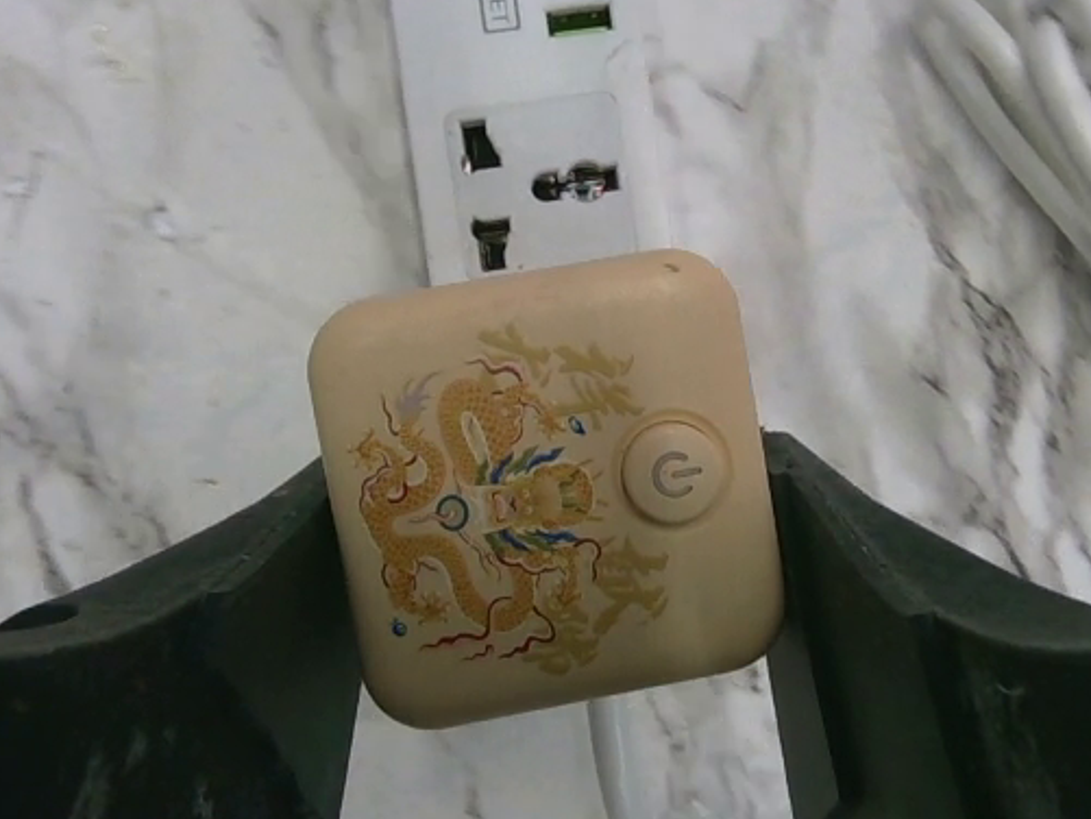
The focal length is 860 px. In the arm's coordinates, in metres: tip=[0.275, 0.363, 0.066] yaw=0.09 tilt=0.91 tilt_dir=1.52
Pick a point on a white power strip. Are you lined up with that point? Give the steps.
White power strip: pixel (528, 55)
Going straight down, the gripper lands at: (583, 455)
Offset right in the picture ≈ -0.005 m
Offset up in the picture ≈ 0.089 m
Picture right, in the arm's axes = (cos(yaw), sin(yaw)) = (cos(0.09), sin(0.09)) = (0.996, 0.090)
Picture up, in the arm's axes = (-sin(yaw), cos(yaw)) = (-0.090, 0.996)
Move = offset right × picture right + offset up × picture up = -0.005 × (0.996, 0.090) + 0.089 × (-0.090, 0.996) = (-0.013, 0.088) m
New position = tip + move = (0.275, 0.363) + (-0.013, 0.088) = (0.262, 0.451) m
Length of the move = √((-0.013)² + 0.088²) = 0.089 m
Lined up (within 0.02 m)? 0.089 ≥ 0.02, so no
